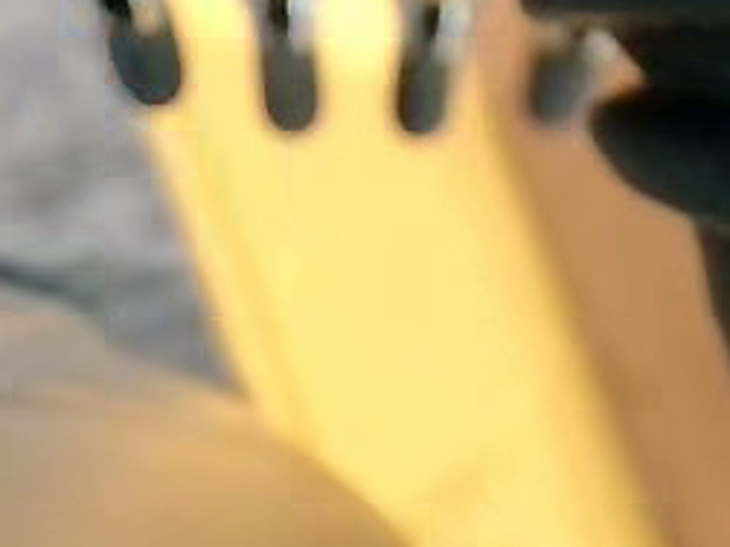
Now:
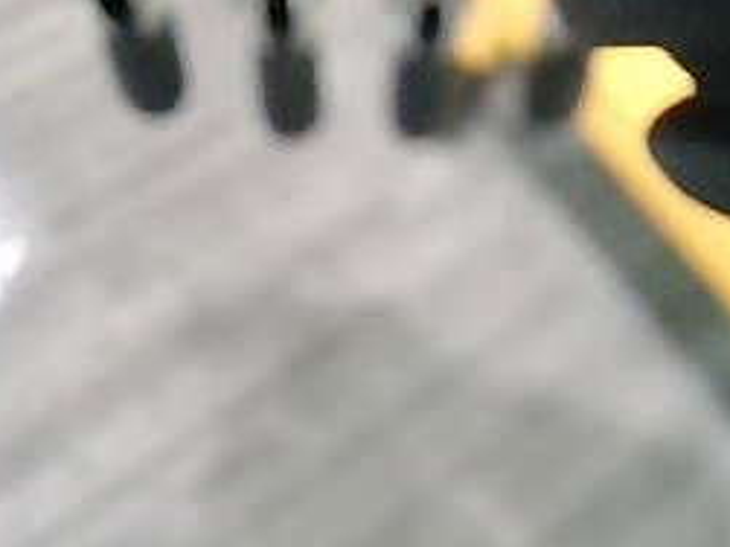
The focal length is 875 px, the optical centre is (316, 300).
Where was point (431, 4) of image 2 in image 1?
on the gripper
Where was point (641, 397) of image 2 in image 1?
[54, 90]
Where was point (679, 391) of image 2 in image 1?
[98, 97]
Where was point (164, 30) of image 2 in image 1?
on the gripper
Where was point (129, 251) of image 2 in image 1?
out of view
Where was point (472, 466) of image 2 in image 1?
out of view
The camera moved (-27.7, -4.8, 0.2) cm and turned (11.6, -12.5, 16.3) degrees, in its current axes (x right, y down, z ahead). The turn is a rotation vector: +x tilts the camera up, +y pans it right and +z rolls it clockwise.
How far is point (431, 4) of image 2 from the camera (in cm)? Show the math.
Same point in image 1: it moves with the camera, so can't triangulate
Depth by eye ≈ 14.4 cm
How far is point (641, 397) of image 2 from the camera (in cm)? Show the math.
Same point in image 1: (54, 90)
Lens distortion: small
With the camera's turn undone = (54, 90) rotated by (-11.6, 12.5, -16.3) degrees = (233, 325)
Disparity in x = 233 − 641 = -408 px
Pixels from centre = 233 − 316 = -83 px
Depth = (focal length × move right − pixels from centre × move ahead) ÷ disparity = (875 × (-27.7) − (-83) × 0.2) ÷ (-408) = (-24237.5 − (-16.6)) ÷ (-408) = -24220.9 ÷ (-408) = 59.4 cm
